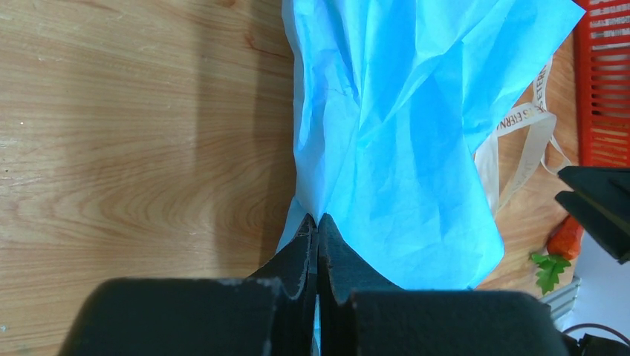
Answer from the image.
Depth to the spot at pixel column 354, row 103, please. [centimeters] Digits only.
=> 15.5
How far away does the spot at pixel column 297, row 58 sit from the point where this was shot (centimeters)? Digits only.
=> 15.4
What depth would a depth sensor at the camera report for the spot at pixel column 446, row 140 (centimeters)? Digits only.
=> 20.0
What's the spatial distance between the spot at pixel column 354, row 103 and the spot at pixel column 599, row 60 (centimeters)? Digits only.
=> 44.2
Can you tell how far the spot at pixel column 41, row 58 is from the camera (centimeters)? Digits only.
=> 11.7
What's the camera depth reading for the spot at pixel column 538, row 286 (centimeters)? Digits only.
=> 53.4
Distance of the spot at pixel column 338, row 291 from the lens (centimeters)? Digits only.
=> 6.6
